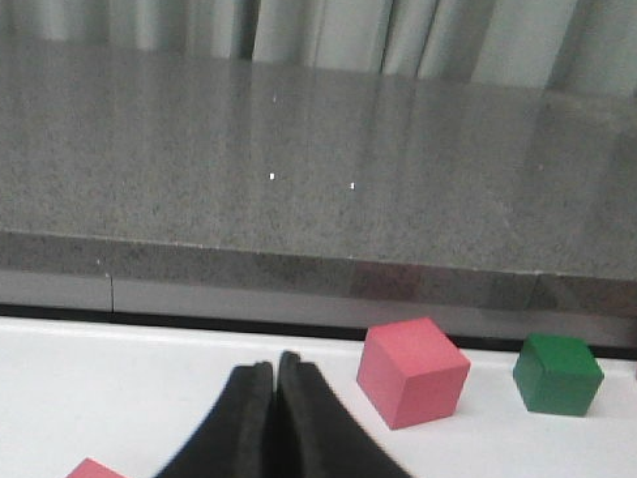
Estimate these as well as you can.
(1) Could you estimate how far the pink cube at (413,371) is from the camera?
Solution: about 49.2 centimeters
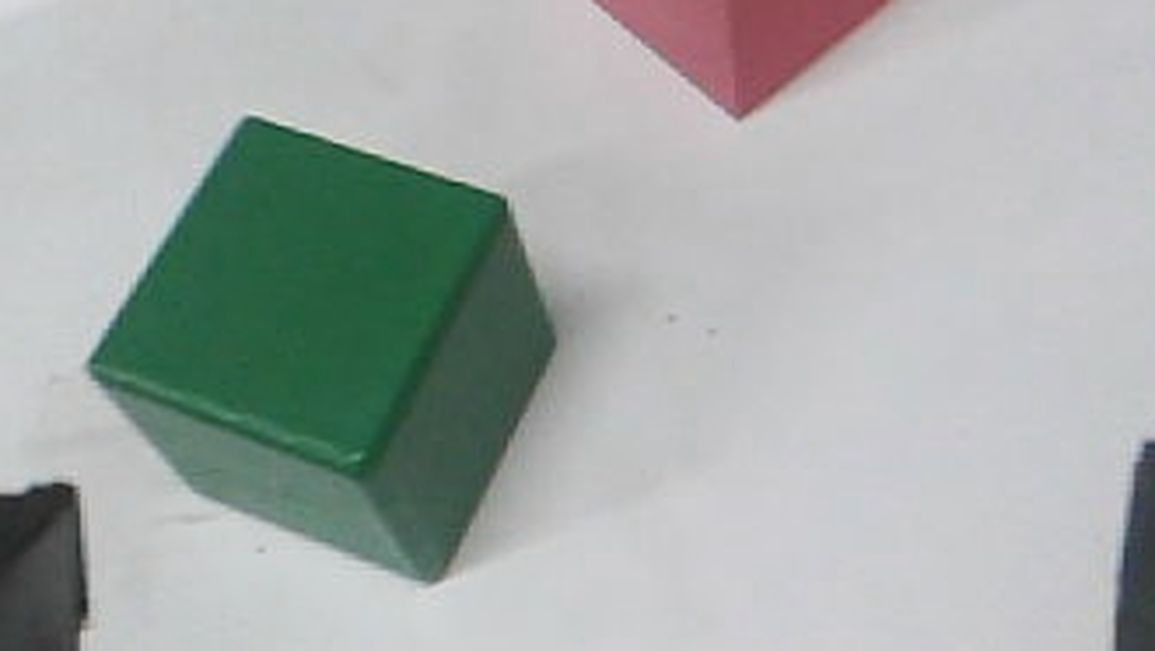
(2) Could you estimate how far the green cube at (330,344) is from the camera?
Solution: about 25.2 centimeters
